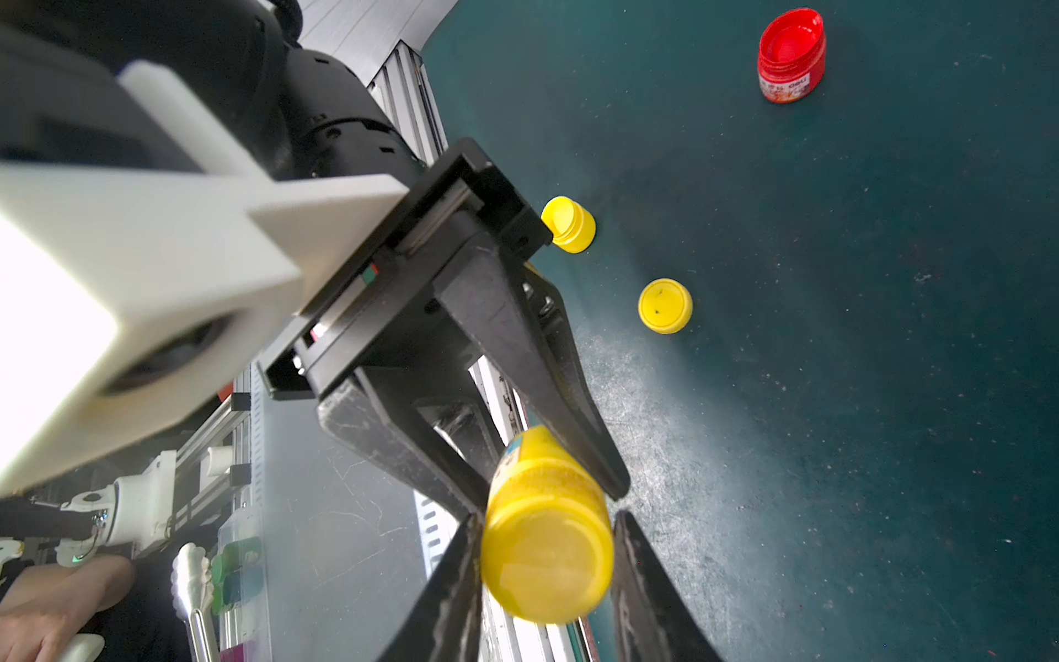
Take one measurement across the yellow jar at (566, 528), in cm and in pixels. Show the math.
True size ≈ 2.7 cm
Endpoints: (486, 516), (612, 535)
Size in the image = √((612 − 486)² + (535 − 516)²) = 127 px
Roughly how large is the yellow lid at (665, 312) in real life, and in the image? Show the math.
True size ≈ 3.4 cm
Endpoints: (665, 278), (665, 333)
Size in the image = 333 − 278 = 55 px
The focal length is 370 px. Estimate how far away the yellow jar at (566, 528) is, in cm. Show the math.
Depth = focal length × true size / size in the image = 370 × 2.7 / 127 = 7.9 cm
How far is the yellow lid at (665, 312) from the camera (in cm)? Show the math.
Depth = focal length × true size / size in the image = 370 × 3.4 / 55 = 22.9 cm
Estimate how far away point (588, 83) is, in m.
0.33
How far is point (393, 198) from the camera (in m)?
0.10
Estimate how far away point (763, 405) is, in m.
0.21
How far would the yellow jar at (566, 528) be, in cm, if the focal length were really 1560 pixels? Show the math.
Depth = focal length × true size / size in the image = 1560 × 2.7 / 127 = 33.2 cm
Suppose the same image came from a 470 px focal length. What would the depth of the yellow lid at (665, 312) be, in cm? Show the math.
Depth = focal length × true size / size in the image = 470 × 3.4 / 55 = 29.1 cm
